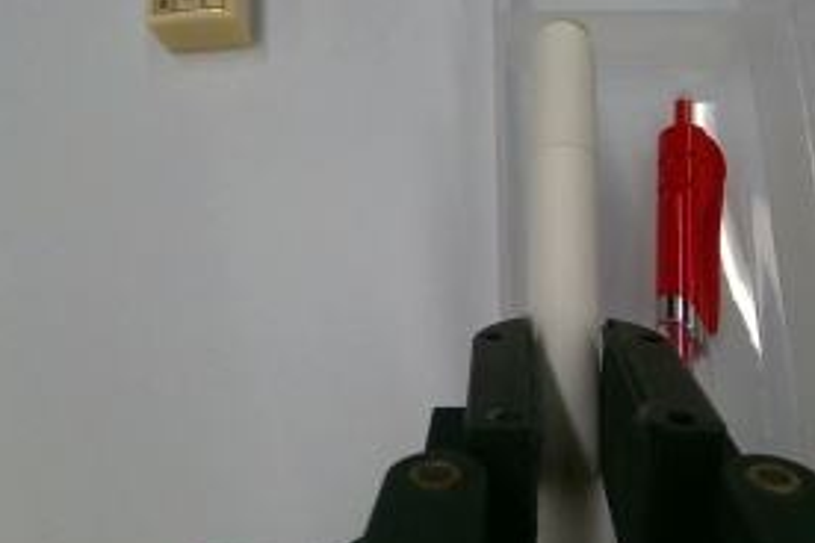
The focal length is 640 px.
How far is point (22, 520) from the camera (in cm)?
14.3
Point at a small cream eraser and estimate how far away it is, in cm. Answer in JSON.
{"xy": [187, 33], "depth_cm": 16.3}
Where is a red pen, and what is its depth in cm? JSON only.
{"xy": [692, 154], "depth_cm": 15.2}
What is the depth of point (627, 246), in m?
0.158
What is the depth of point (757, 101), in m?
0.168
